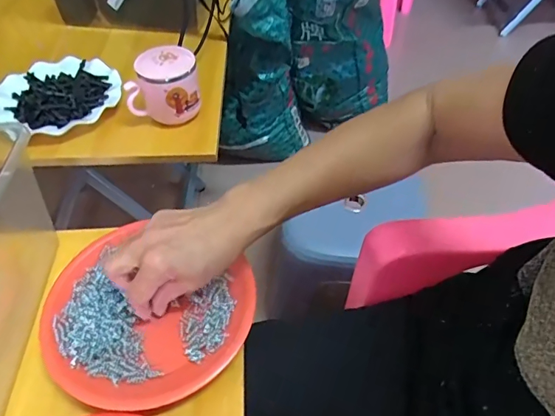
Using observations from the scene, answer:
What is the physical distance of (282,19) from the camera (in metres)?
0.951

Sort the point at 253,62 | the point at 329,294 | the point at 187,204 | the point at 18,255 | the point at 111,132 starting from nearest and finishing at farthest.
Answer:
the point at 18,255 → the point at 111,132 → the point at 329,294 → the point at 253,62 → the point at 187,204

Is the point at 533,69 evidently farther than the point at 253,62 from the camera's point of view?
No

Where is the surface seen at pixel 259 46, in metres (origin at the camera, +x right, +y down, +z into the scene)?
(-0.041, -0.362, 0.986)

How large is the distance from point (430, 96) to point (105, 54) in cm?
66.5

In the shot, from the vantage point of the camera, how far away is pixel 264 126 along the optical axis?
119.3 centimetres

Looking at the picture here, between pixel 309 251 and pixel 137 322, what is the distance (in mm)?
363

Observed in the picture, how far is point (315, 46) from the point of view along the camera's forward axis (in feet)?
3.669

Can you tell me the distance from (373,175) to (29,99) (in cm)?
50.8

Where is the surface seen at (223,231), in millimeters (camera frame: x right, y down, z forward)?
(-48, 21, 390)

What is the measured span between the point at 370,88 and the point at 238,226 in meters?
0.990

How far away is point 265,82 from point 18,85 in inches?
22.14

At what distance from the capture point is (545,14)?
174.6 cm

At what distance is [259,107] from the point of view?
1146 millimetres

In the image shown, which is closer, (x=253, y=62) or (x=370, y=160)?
(x=370, y=160)

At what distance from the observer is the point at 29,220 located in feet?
1.531

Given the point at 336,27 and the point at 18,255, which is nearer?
the point at 18,255

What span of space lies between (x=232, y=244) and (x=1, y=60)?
0.642 m

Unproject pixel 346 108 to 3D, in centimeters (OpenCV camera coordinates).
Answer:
(20.6, -29.8, 131.9)

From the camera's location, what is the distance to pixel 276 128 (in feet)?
4.006

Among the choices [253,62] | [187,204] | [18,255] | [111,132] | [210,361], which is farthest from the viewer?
[187,204]

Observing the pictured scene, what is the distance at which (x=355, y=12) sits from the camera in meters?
1.126

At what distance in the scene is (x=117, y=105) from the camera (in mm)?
630
